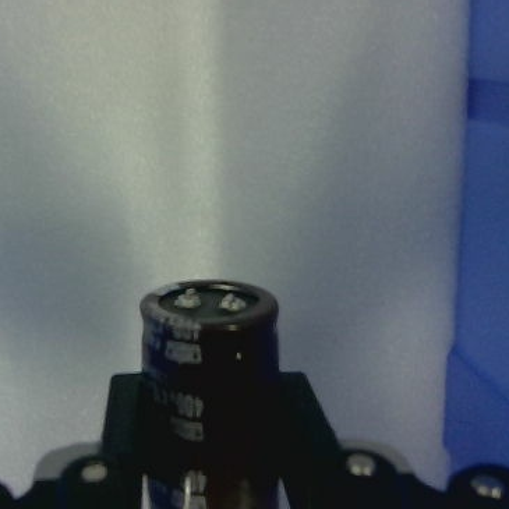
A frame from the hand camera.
in the cam frame, jaws up or down toward the capacitor
up
